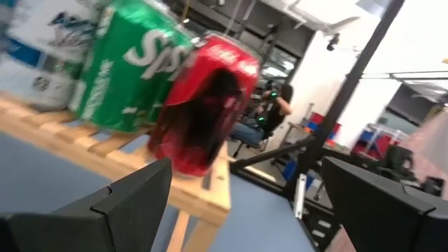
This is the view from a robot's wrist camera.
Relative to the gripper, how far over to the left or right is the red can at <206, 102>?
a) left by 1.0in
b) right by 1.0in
a

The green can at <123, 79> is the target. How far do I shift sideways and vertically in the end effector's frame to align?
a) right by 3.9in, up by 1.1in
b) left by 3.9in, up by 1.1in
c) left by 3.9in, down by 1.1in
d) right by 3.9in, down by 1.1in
b

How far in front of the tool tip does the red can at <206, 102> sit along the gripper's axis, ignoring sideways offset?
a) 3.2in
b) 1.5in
a

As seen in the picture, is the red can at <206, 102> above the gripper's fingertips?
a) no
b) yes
b

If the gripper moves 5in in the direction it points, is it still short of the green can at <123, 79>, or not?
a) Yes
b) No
b

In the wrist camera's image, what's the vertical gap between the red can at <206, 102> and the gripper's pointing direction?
Up by 0.5in.

